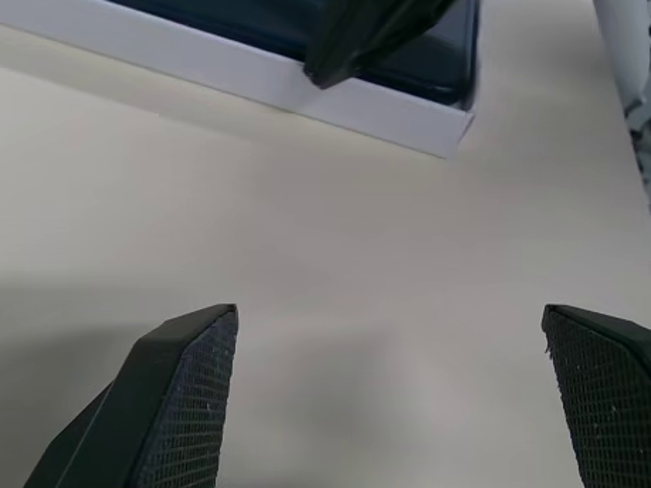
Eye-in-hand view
From the lens, the white box located at (141, 46) is about 18.9 centimeters away.
The distance from the surface at (375, 363) to the white box located at (141, 46) is 13.0 centimeters.
The estimated depth of the surface at (81, 13) from the camera is 18.3 centimeters.
The estimated distance from the surface at (19, 41) to the surface at (73, 65) is 2.0 centimeters.
In camera coordinates, the surface at (318, 185) has a depth of 17.7 centimeters.
Between the surface at (375, 363) and the surface at (177, 344), the one that lies farther from the camera is the surface at (375, 363).
The camera is separated from the surface at (362, 14) by 16.7 centimeters.
